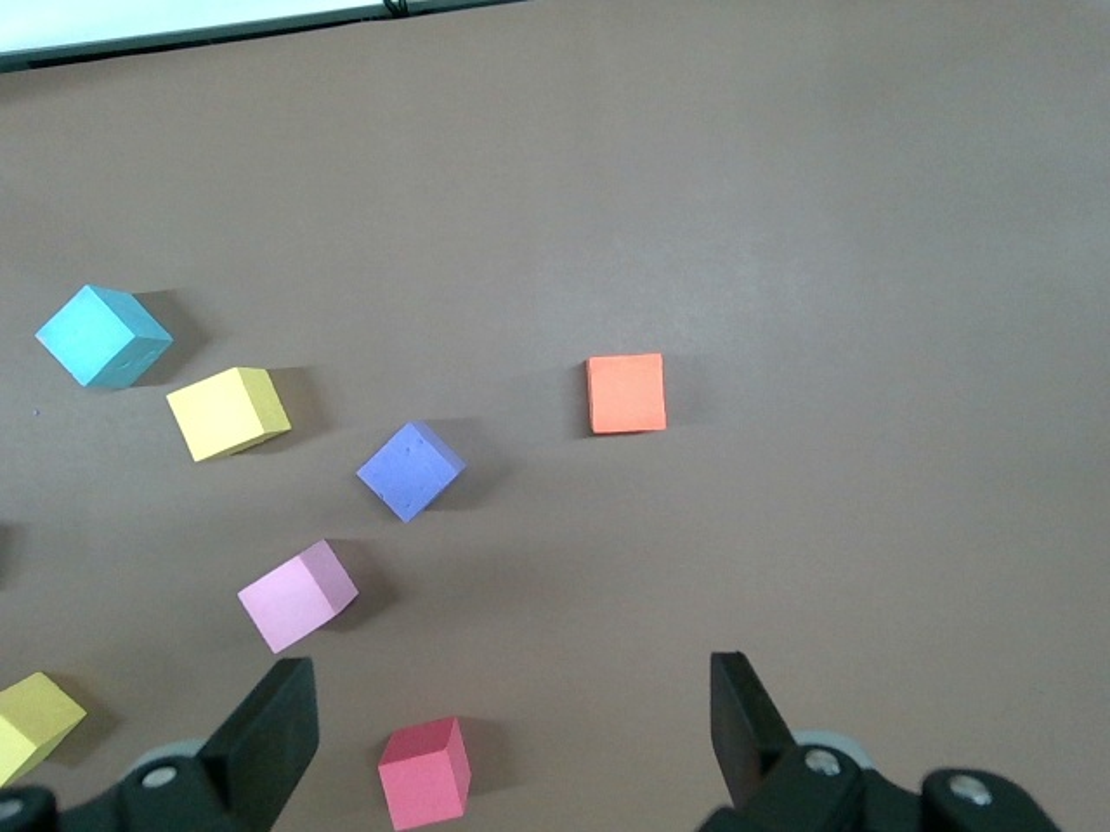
Q1. Measuring horizontal pixel position from the image's left edge, is the orange block at (626, 382) farther from that edge than the yellow block at (229, 411)?
A1. Yes

Q2. Keeping the cube at (101, 337) visible while masking the orange block at (626, 382), from which side of the image should a card slide in: right or left?
A2. Right

Q3. If pixel rows were numbered from the bottom of the photo upward, which of the orange block at (626, 382) or the pink block at (295, 598) would sit on a lower-numbered row?
A3. The pink block

Q4. If you average the pixel positions of the pink block at (295, 598) and the cube at (101, 337), is the result to the left or right of the cube at (101, 337)?
A4. Right

